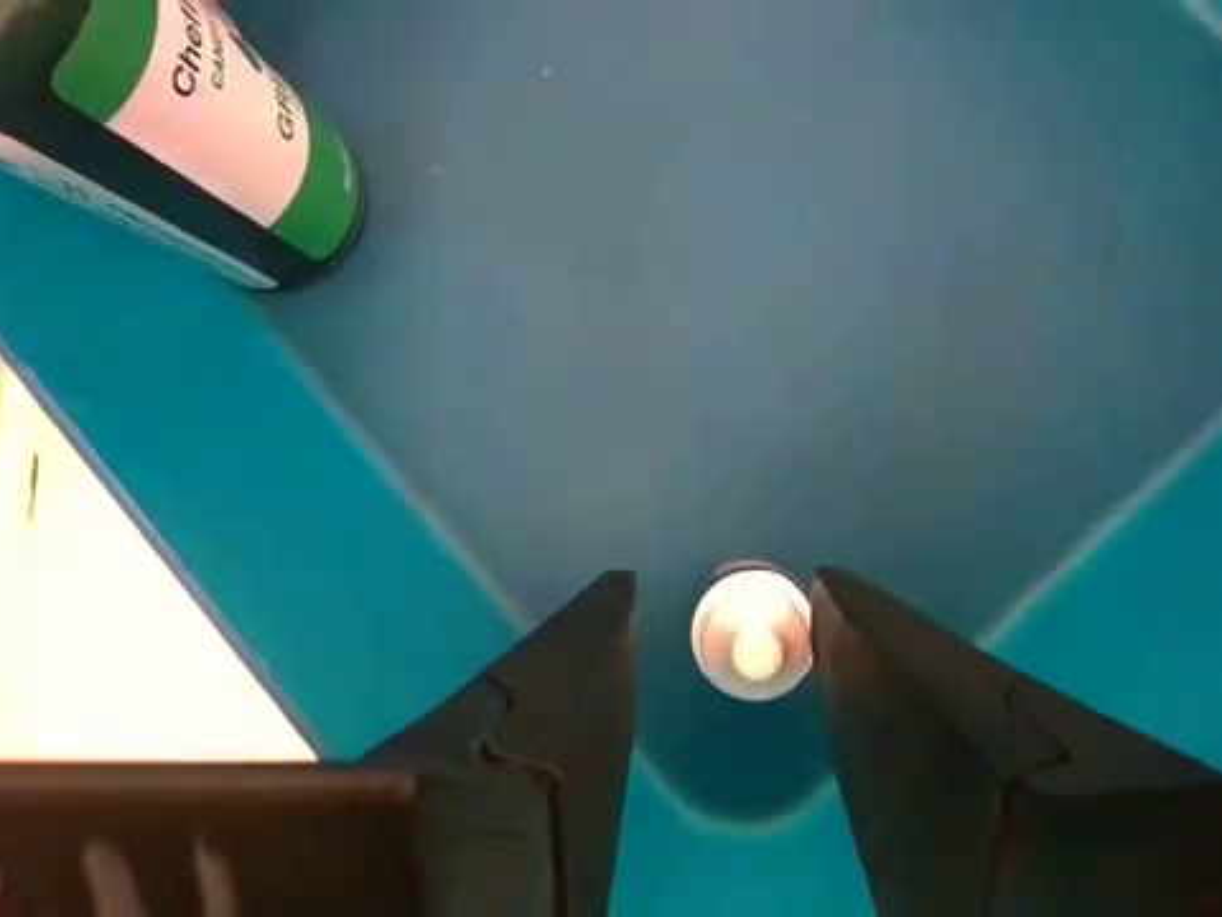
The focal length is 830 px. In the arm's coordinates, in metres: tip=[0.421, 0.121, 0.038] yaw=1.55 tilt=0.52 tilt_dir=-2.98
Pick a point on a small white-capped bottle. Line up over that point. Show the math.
Small white-capped bottle: pixel (749, 632)
Spot straight below the gripper: (730, 610)
Error right in the picture ≈ 0.003 m
Error up in the picture ≈ -0.003 m
Picture right, in the arm's axes = (cos(yaw), sin(yaw)) = (cos(1.55), sin(1.55)) = (0.021, 1.000)
Picture up, in the arm's axes = (-sin(yaw), cos(yaw)) = (-1.000, 0.021)
Move = error right * picture right + error up * picture up = 0.003 * (0.021, 1.000) + (-0.003) * (-1.000, 0.021) = (0.003, 0.003) m
Target = tip + move = (0.421, 0.121) + (0.003, 0.003) = (0.424, 0.124) m
Length of the move = sqrt(0.003^2 + 0.003^2) = 0.004 m
Lined up to begin with (within 0.02 m)? 0.004 < 0.02, so yes
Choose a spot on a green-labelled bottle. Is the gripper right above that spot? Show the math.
Green-labelled bottle: pixel (143, 115)
Spot straight below the gripper: (730, 610)
Error right in the picture ≈ -0.071 m
Error up in the picture ≈ 0.062 m
Picture right, in the arm's axes = (cos(yaw), sin(yaw)) = (cos(1.55), sin(1.55)) = (0.021, 1.000)
Picture up, in the arm's axes = (-sin(yaw), cos(yaw)) = (-1.000, 0.021)
Move = error right * picture right + error up * picture up = -0.071 * (0.021, 1.000) + 0.062 * (-1.000, 0.021) = (-0.063, -0.070) m
Target = tip + move = (0.421, 0.121) + (-0.063, -0.070) = (0.358, 0.051) m
Length of the move = sqrt((-0.063)^2 + (-0.070)^2) = 0.094 m
Lined up (within 0.02 m)? 0.094 >= 0.02, so no
